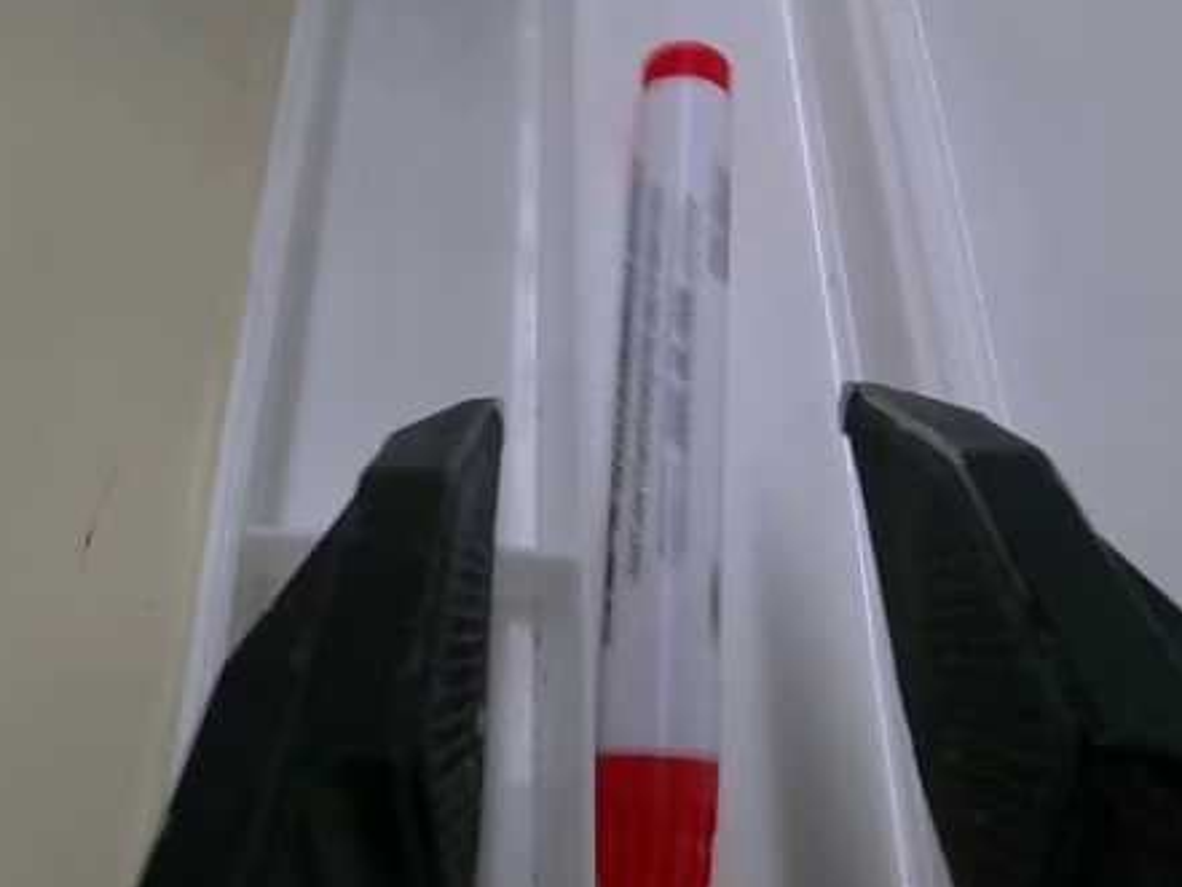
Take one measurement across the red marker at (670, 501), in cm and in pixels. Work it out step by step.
Actual size ~ 1.4 cm
Opposite edges: (609, 500), (721, 502)
Size in pixels = sqrt((721 - 609)**2 + (502 - 500)**2) = 112 px
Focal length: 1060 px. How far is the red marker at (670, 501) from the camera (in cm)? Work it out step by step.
Distance from the camera = focal length * actual size / size in pixels = 1060 * 1.4 / 112 = 13.2 cm
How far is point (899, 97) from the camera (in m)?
0.183
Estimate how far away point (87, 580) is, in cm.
12.1
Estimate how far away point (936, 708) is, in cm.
7.5
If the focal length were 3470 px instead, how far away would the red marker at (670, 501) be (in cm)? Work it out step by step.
Distance from the camera = focal length * actual size / size in pixels = 3470 * 1.4 / 112 = 43.4 cm
